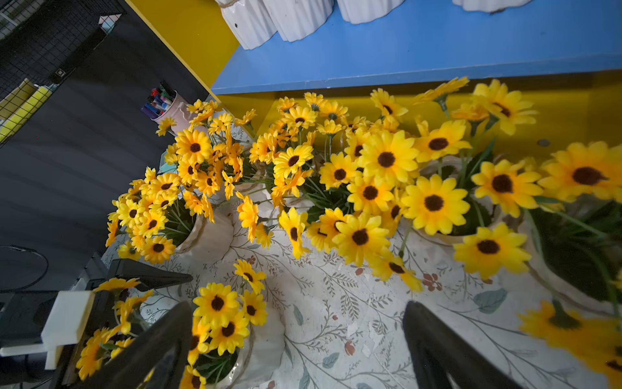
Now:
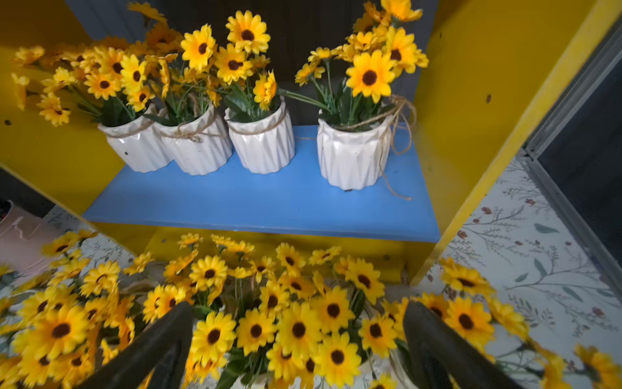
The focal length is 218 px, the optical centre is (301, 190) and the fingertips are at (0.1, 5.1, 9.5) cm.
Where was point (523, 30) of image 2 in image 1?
out of view
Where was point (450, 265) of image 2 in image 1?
out of view
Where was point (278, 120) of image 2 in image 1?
out of view
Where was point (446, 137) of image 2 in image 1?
out of view
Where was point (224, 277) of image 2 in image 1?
[313, 124]
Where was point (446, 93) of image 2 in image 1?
out of view
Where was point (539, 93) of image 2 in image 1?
out of view
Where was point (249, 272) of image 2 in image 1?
[339, 126]
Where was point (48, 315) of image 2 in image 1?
[187, 134]
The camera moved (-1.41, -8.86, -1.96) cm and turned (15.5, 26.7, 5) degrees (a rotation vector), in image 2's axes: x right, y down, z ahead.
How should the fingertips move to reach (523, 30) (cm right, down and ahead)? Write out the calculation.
Same point in image 1: out of view, so can't triangulate
Estimated depth ≈ 12.8 cm
Right of the camera ≈ 13.1 cm
Down from the camera ≈ -8.7 cm
From the fingertips = (right, down, depth) - fingertips = (13.1, -8.7, 12.8) - (0.1, 5.1, 9.5) = (13.0, -13.8, 3.3) cm
Between the fingers? no
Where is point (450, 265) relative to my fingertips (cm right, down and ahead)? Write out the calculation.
Same point in image 1: out of view, so can't triangulate
Estimated depth ≈ 20.1 cm
Right of the camera ≈ 13.7 cm
Down from the camera ≈ 6.5 cm
From the fingertips = (right, down, depth) - fingertips = (13.7, 6.5, 20.1) - (0.1, 5.1, 9.5) = (13.6, 1.4, 10.6) cm
Between the fingers? no
